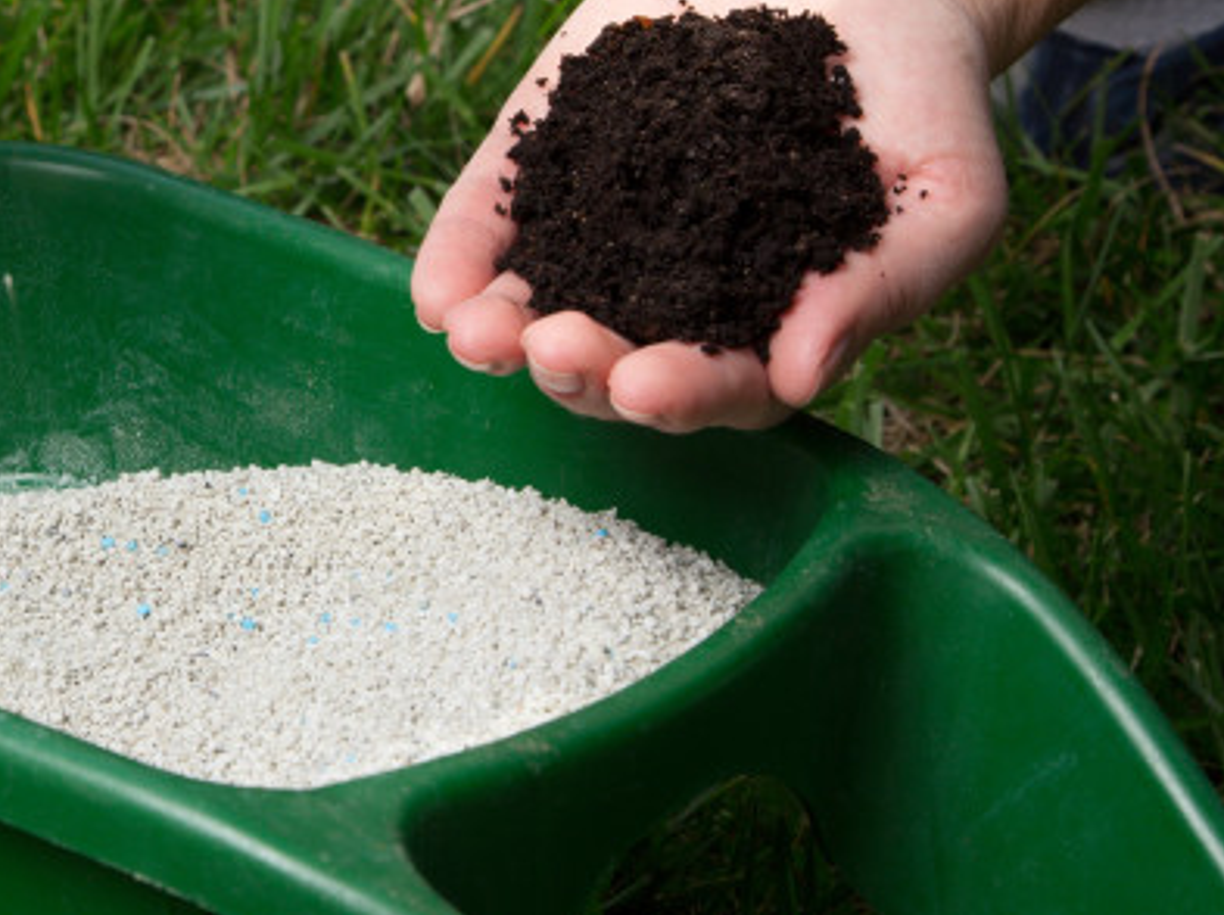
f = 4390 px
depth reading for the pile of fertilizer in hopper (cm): 93
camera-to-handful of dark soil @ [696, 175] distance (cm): 86
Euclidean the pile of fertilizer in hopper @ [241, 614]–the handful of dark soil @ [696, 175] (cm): 15
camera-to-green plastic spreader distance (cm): 78
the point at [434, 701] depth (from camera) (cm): 89
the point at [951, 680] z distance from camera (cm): 84
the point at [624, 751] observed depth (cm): 80
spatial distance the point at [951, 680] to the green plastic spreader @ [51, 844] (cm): 18
